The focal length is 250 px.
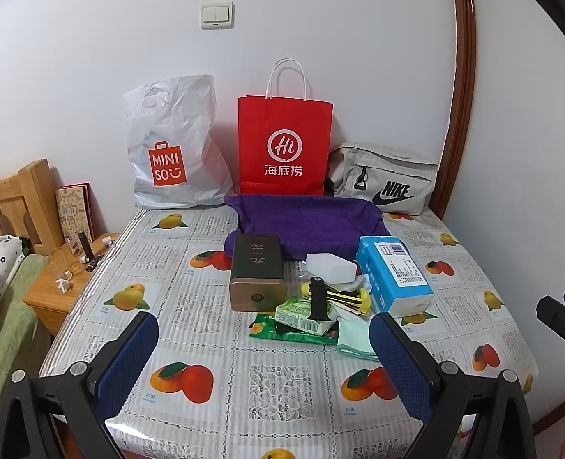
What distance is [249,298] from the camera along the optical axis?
355 mm

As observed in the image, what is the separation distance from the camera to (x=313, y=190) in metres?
0.667

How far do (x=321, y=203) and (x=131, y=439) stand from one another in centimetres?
62.8

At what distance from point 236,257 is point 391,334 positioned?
0.315 m

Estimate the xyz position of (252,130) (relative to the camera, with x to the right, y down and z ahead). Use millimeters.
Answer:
(-71, -240, 577)

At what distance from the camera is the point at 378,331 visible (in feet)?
0.334

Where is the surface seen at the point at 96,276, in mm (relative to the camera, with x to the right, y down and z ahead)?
(-353, 86, 380)

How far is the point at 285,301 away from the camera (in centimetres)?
36.4

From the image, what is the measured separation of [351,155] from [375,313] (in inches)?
16.85

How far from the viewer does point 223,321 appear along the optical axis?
347mm

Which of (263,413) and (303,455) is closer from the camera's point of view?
(303,455)

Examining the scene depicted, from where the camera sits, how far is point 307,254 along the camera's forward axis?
430 millimetres

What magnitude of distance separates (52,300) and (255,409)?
26.59 inches

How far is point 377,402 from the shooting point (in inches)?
9.96

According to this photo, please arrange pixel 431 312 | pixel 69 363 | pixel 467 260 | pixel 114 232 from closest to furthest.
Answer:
pixel 69 363
pixel 431 312
pixel 467 260
pixel 114 232

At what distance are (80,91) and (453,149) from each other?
1272 mm

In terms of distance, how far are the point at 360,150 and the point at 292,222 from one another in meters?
0.276

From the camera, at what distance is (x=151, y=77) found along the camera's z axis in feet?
1.828

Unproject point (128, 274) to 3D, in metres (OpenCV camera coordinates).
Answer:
(-0.284, 0.081, 0.400)

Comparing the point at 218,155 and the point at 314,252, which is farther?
the point at 218,155

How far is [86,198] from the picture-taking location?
687mm

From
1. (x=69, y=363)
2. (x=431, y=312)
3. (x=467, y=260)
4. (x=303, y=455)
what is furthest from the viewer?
(x=467, y=260)

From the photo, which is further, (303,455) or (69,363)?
(69,363)
